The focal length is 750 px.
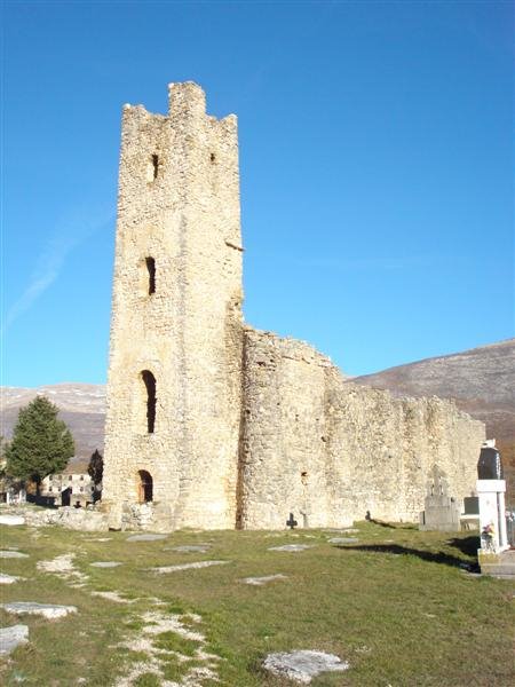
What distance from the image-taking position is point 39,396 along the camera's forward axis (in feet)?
176

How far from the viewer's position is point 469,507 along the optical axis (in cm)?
3288

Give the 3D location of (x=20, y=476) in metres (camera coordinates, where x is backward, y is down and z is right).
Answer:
(-50.75, 8.98, -16.00)

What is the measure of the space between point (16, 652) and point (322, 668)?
3241 millimetres

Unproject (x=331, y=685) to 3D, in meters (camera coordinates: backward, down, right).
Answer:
(-7.65, 3.47, 0.75)

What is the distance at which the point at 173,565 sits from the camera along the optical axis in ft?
52.1

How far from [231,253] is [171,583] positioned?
56.4 feet

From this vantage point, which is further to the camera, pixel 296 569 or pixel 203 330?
pixel 203 330

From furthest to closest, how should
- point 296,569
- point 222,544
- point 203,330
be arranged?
point 203,330
point 222,544
point 296,569

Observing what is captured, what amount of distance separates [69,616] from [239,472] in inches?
670

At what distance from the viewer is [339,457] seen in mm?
30219

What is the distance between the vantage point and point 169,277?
26844 millimetres

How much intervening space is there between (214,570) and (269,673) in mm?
7138

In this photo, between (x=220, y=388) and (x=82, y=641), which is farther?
(x=220, y=388)

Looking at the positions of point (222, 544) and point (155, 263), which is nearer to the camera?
point (222, 544)

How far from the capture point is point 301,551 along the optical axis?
58.9 feet

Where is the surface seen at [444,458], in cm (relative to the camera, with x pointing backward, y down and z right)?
(-3962, 605, 984)

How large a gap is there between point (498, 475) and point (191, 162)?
55.2 ft

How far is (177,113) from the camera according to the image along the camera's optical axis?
28.0 m

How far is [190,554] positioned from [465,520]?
503 inches

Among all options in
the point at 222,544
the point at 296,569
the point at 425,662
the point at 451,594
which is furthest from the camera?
the point at 222,544

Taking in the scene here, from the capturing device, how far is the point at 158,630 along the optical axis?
9.50 metres

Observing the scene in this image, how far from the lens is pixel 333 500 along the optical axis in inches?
1163
